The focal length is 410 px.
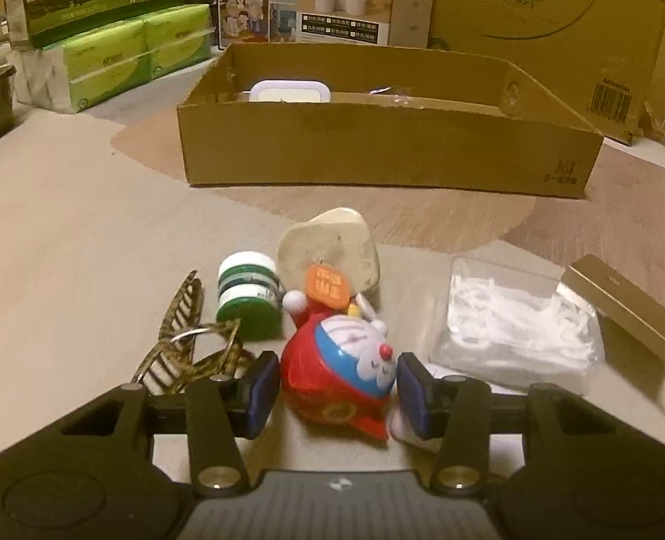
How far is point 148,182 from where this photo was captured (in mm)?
297

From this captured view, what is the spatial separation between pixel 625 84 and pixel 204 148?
0.51 m

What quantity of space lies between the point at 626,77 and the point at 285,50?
43.7 centimetres

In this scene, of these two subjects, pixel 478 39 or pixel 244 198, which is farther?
pixel 478 39

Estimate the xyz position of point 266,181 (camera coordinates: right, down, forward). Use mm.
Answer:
(-49, -65, 293)

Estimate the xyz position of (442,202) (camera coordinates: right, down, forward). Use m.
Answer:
(0.081, -0.050, 0.292)

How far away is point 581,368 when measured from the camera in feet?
0.54

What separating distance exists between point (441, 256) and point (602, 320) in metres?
0.11

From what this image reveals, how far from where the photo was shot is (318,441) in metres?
0.16

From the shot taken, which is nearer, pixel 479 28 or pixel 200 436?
pixel 200 436

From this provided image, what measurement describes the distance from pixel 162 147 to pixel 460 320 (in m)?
0.30

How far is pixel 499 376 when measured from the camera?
6.90 inches

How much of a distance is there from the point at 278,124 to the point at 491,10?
15.19 inches

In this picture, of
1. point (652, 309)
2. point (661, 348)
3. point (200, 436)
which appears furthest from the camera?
point (652, 309)

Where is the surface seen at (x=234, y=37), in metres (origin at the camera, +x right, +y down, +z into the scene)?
(-0.167, -0.392, 0.595)

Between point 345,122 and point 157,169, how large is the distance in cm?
16.4

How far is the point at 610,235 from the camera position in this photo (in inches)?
11.06

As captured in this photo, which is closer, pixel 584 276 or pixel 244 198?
pixel 584 276

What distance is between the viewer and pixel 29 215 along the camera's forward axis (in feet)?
0.86

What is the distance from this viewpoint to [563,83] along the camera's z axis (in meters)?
0.44

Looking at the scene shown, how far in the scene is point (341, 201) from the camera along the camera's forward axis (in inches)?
11.23

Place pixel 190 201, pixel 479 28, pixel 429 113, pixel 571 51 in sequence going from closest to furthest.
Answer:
pixel 429 113
pixel 190 201
pixel 571 51
pixel 479 28

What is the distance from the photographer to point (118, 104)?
42.8cm
